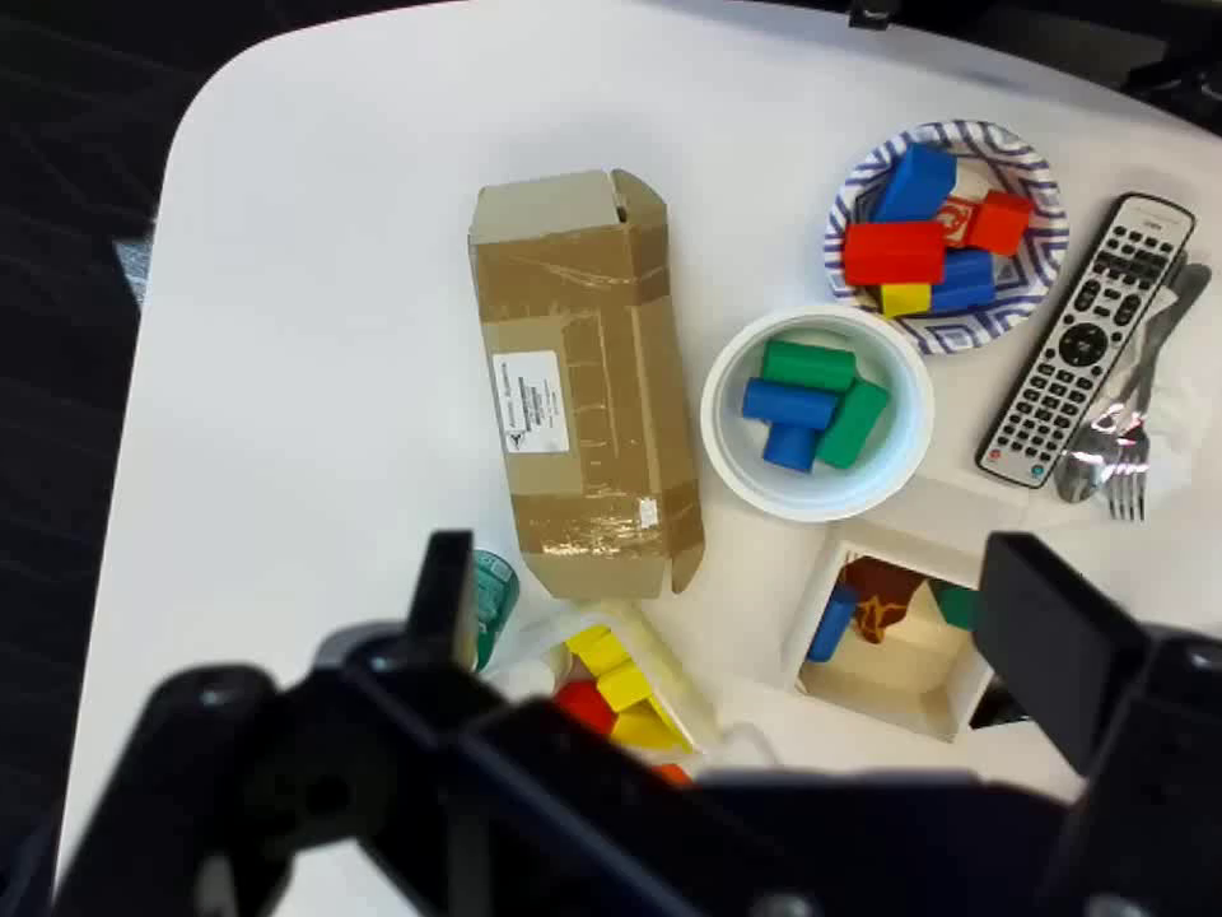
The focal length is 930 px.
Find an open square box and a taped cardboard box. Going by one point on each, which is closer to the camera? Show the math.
Open square box: pixel (891, 671), depth ~ 73.6 cm
Taped cardboard box: pixel (598, 401), depth ~ 65.9 cm
Comparison: 65.9 < 73.6
Answer: taped cardboard box
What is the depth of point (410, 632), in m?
0.12
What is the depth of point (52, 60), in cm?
150.7
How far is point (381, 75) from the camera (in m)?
0.68
